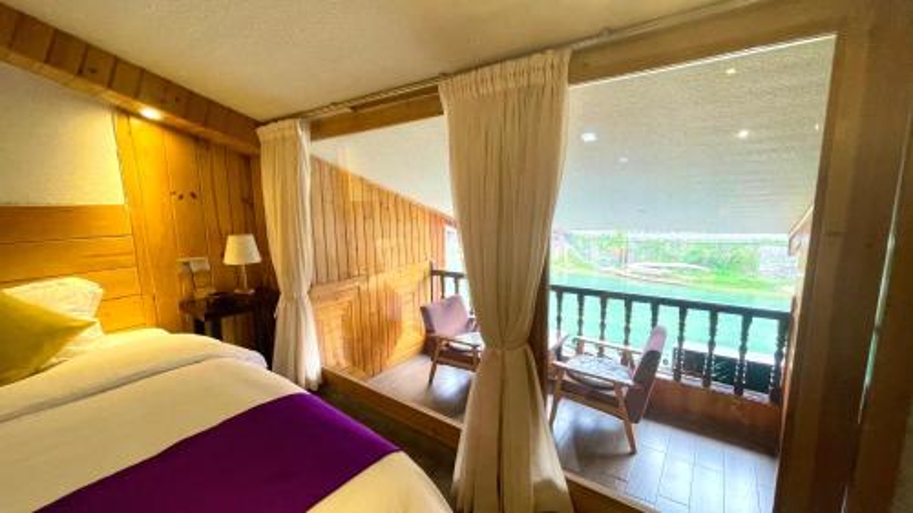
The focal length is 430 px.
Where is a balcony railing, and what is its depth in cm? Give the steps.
Position in the image: (676, 324)
Opposite edges: (431, 272), (782, 360)
Size in the image = √((782 - 431)² + (360 - 272)²) = 362 px
Real size ≈ 251.6 cm
Depth = focal length · real size / size in the image = 430 · 251.6 / 362 = 298.9 cm
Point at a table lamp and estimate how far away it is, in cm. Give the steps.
Position in the image: (241, 256)
Opposite edges: (240, 234), (245, 293)
Size in the image = √((245 - 240)² + (293 - 234)²) = 59 px
Real size ≈ 42.4 cm
Depth = focal length · real size / size in the image = 430 · 42.4 / 59 = 309.0 cm
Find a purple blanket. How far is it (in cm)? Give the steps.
Position in the image: (243, 464)
Opposite edges: (46, 508), (382, 439)
Size in the image = √((382 - 46)² + (508 - 439)²) = 343 px
Real size ≈ 122.8 cm
Depth = focal length · real size / size in the image = 430 · 122.8 / 343 = 153.9 cm
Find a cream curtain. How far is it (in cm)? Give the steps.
Position in the image: (291, 247)
Opposite edges: (282, 121), (300, 384)
Size in the image = √((300 - 282)² + (384 - 121)²) = 264 px
Real size ≈ 193.6 cm
Depth = focal length · real size / size in the image = 430 · 193.6 / 264 = 315.3 cm
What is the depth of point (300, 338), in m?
3.239
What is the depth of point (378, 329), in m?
4.114
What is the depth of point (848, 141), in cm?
151.8
